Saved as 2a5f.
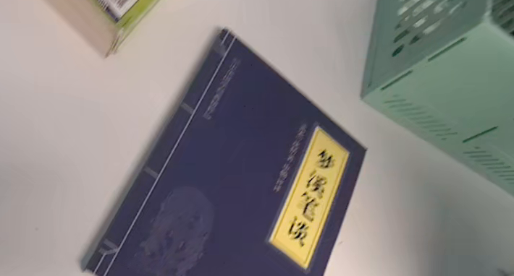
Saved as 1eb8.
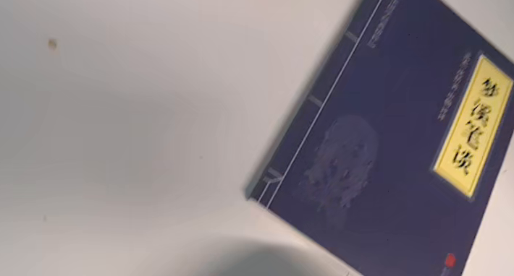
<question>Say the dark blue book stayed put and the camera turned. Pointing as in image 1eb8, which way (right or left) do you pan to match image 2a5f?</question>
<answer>right</answer>
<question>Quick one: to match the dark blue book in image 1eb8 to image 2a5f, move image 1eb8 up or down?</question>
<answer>down</answer>
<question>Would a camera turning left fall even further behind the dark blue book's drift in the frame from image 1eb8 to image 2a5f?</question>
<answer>no</answer>
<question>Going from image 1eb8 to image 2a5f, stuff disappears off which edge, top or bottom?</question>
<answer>bottom</answer>
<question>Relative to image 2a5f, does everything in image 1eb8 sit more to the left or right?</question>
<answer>right</answer>
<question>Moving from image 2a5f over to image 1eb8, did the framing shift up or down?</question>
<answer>down</answer>
